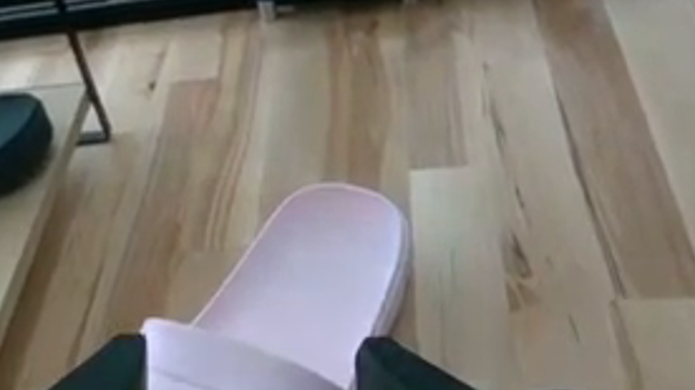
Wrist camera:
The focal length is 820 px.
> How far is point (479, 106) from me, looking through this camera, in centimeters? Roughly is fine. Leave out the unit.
54
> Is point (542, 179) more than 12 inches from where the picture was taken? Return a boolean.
true
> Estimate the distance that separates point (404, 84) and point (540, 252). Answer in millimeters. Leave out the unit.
169
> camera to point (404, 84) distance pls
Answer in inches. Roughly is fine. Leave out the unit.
22
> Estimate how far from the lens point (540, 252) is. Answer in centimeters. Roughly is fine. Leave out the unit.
45
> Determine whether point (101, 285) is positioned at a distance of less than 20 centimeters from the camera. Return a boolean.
false
